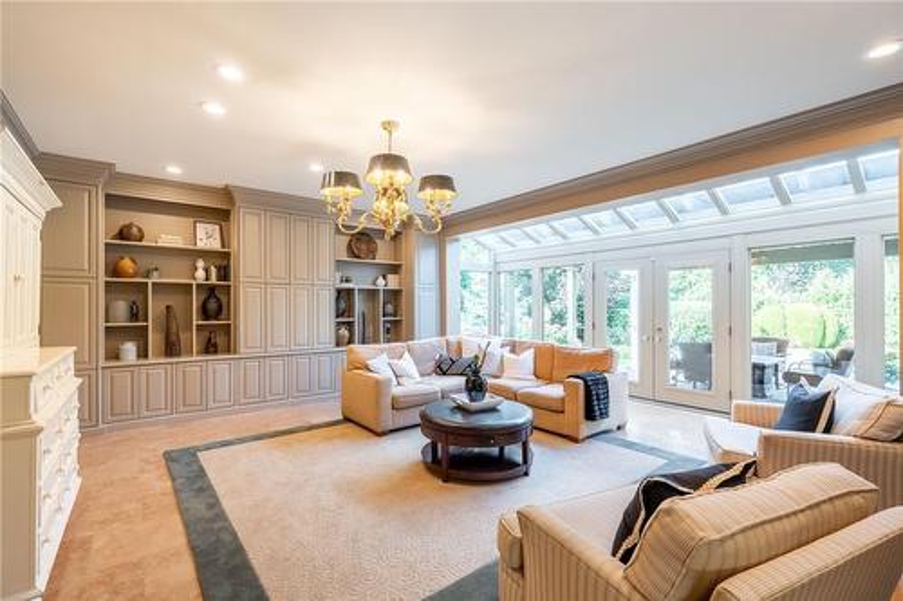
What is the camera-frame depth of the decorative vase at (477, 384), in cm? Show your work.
Opposite edges: (474, 369), (474, 402)
True size across the view ≈ 28.4 cm
Apparent size = 402 - 369 = 33 px
Focal length ≈ 430 px
Distance from the camera = focal length · true size / apparent size = 430 · 28.4 / 33 = 370.1 cm
